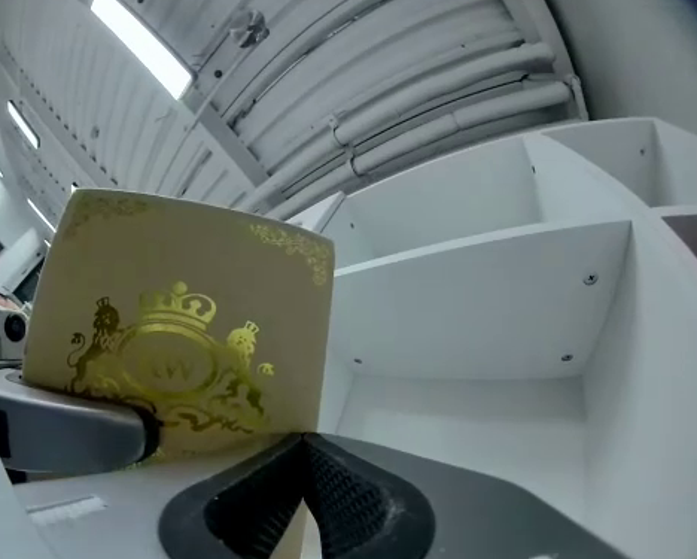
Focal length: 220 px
distance from camera to the surface at (122,337)?
=> 5.8 centimetres
Is the surface at (306,158) out past 230 centimetres from the camera?
=> no
Please determine whether the surface at (218,196) is closer to the camera than the surface at (358,145).
=> no
Tell me if the surface at (297,124) is beyond 70 centimetres from the camera.
=> yes
Seen from the camera, which is farther off, the surface at (355,444) or the surface at (127,383)?
=> the surface at (355,444)
